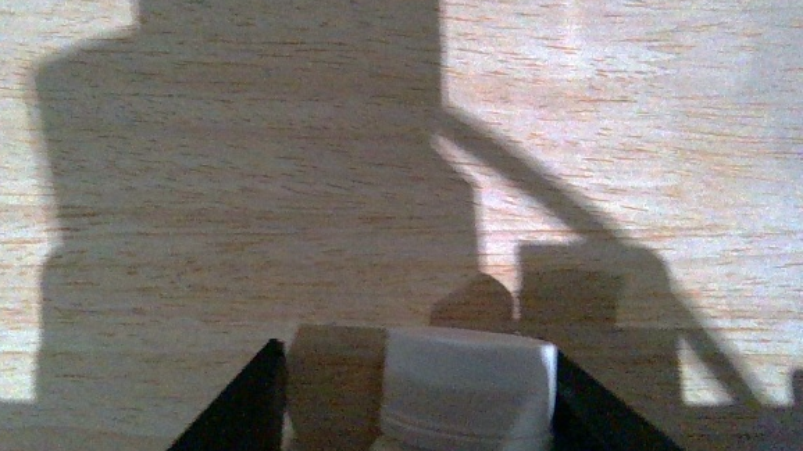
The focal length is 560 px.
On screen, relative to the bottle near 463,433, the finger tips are higher.
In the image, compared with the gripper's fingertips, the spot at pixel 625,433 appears lower.
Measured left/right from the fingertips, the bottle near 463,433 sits 0.8 centimetres to the right.
